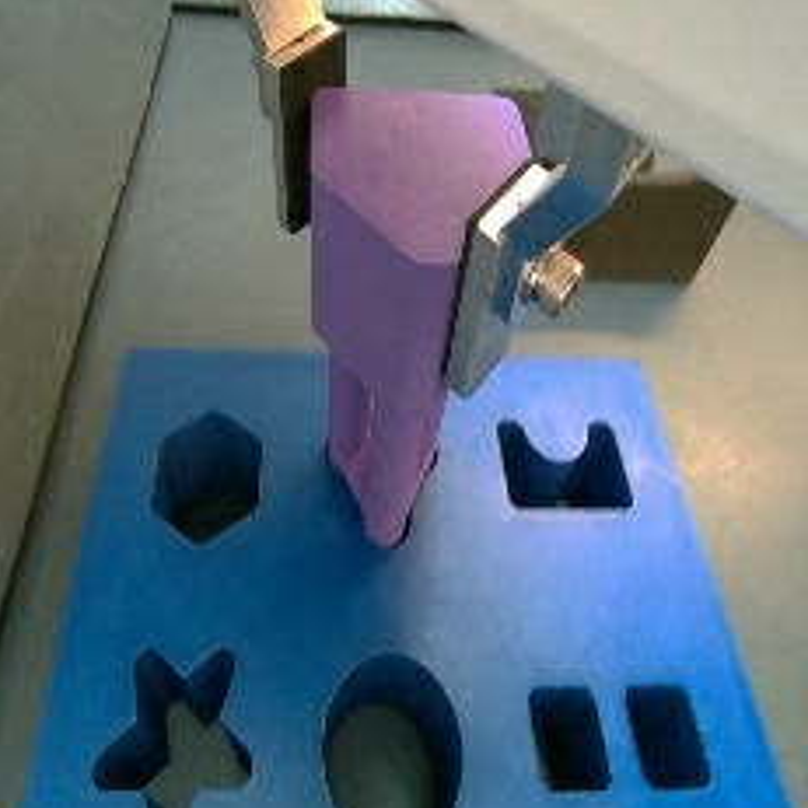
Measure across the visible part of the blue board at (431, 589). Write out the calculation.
Real size: about 22.6 cm
Opposite edges: (75, 589), (715, 589)
Size in pixels = 715 - 75 = 640 px
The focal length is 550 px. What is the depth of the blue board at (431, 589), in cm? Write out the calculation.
Depth = focal length * real size / size in pixels = 550 * 22.6 / 640 = 19.4 cm
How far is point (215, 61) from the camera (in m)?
0.433
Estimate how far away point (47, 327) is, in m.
0.273
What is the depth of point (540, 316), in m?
0.325
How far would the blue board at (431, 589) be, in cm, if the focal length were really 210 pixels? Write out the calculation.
Depth = focal length * real size / size in pixels = 210 * 22.6 / 640 = 7.4 cm
